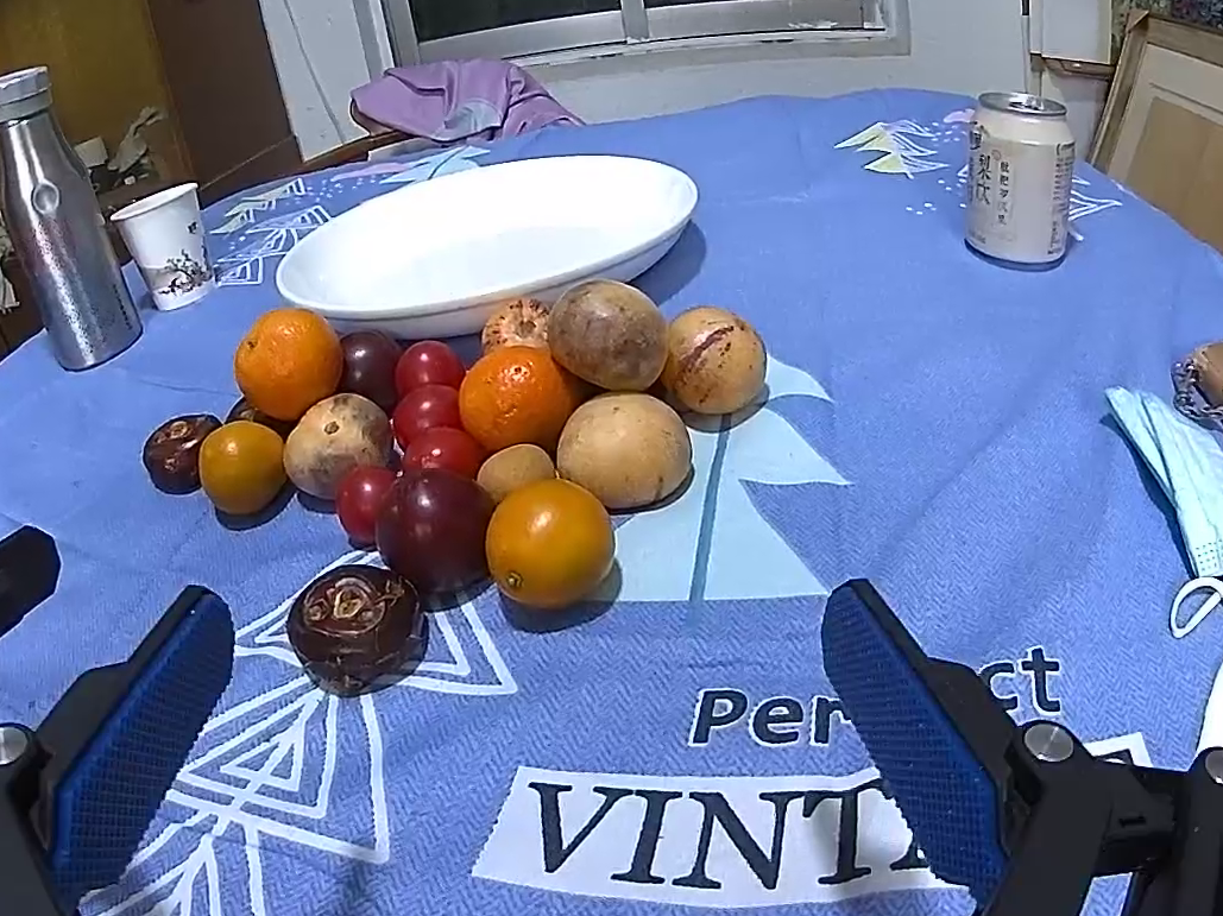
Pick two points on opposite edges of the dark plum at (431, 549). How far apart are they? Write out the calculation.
Real size ≈ 4.0 cm
Opposite edges: (427, 598), (438, 470)
Size in the image = √((438 − 427)² + (598 − 470)²) = 128 px
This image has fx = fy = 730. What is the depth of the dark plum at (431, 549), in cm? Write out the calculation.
Depth = focal length × real size / size in the image = 730 × 4.0 / 128 = 22.8 cm
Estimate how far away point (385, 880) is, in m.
0.142
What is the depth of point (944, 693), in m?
0.074
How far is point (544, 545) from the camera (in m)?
0.199
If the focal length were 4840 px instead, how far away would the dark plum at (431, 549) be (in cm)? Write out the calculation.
Depth = focal length × real size / size in the image = 4840 × 4.0 / 128 = 151.2 cm
